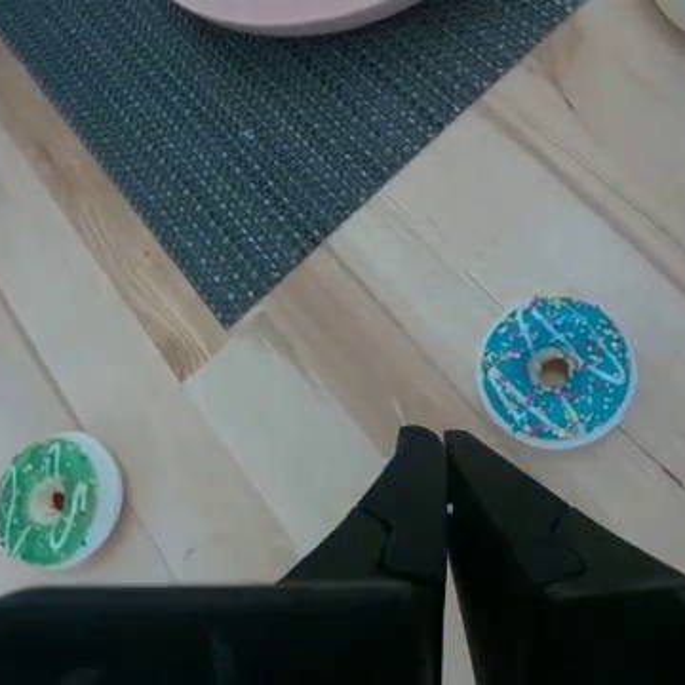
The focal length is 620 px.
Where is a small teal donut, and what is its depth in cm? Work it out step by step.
Pixel: (556, 364)
Opposite edges: (478, 372), (636, 372)
Apparent size = 636 − 478 = 158 px
True size ≈ 4.7 cm
Distance from the camera = focal length × true size / apparent size = 620 × 4.7 / 158 = 18.4 cm
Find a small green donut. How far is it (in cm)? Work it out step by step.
Pixel: (61, 482)
Opposite edges: (7, 551), (107, 452)
Apparent size = √((107 − 7)² + (551 − 452)²) = 141 px
True size ≈ 4.9 cm
Distance from the camera = focal length × true size / apparent size = 620 × 4.9 / 141 = 21.5 cm
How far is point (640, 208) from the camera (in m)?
0.213
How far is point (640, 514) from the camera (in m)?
0.191
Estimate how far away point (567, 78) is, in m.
0.231
